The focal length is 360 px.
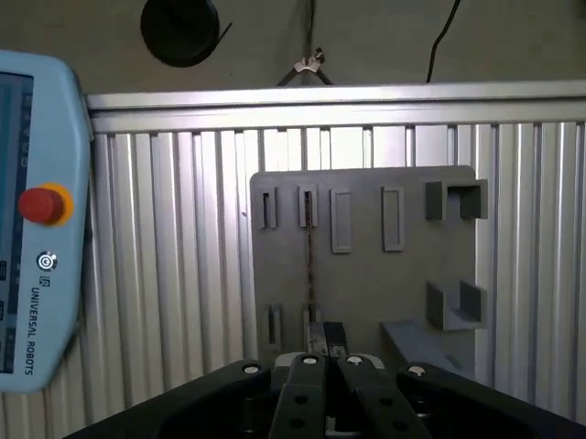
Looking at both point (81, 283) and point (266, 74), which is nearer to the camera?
point (81, 283)

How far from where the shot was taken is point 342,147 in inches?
13.19

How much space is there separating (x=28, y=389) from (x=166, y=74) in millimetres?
1018

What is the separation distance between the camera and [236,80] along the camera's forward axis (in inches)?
43.82

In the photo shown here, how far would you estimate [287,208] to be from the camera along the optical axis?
330 mm

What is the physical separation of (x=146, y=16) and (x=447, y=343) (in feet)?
3.881

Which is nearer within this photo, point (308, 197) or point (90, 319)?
point (308, 197)

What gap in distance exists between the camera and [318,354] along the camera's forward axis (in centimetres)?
12.6

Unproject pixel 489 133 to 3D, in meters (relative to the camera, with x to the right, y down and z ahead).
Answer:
(0.182, -0.083, 0.334)

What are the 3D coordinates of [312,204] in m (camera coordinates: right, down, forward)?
(0.016, -0.016, 0.310)

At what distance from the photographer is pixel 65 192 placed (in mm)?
304

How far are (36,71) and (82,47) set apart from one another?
1029 mm

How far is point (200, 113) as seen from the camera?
0.334 metres

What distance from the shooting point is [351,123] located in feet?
1.093

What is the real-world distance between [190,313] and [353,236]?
0.171 meters

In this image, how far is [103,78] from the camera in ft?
3.685

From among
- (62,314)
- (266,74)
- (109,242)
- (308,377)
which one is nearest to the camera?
(308,377)
